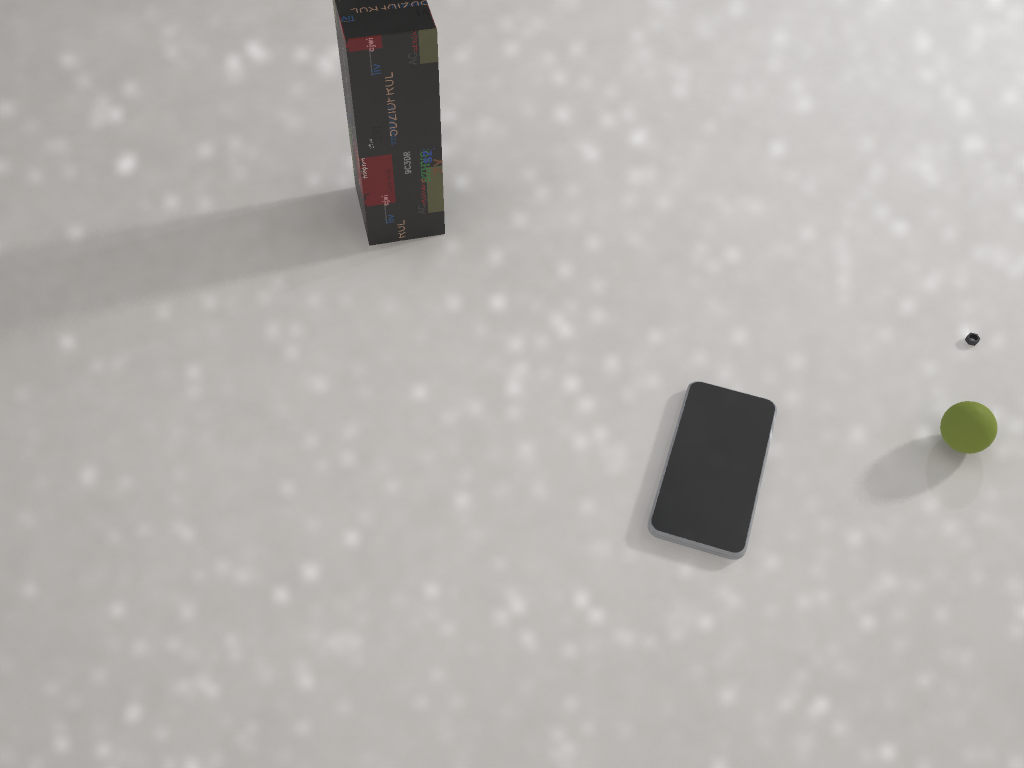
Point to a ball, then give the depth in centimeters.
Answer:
[968, 427], 77.1 centimeters

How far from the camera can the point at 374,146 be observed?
84.4 cm

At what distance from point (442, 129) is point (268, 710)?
1.958 feet

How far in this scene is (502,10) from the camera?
116.8cm

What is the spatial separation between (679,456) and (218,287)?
0.416 metres

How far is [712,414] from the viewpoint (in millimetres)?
806

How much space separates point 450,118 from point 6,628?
61.8cm

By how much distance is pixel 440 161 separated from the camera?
0.873 meters

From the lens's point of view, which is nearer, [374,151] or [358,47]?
[358,47]

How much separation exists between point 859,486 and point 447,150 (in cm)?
50.1

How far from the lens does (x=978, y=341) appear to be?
2.844ft

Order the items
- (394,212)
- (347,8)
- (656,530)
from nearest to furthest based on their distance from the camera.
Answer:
(656,530), (347,8), (394,212)

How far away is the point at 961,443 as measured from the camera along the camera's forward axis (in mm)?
777

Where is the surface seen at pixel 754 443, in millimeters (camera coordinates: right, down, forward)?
(184, 45, 790)

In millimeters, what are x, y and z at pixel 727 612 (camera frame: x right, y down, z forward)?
(147, 156, 711)

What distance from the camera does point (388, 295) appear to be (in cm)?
89.0

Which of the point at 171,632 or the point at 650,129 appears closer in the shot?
the point at 171,632

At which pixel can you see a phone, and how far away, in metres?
(714, 470), 0.774 metres

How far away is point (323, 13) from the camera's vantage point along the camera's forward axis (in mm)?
1156
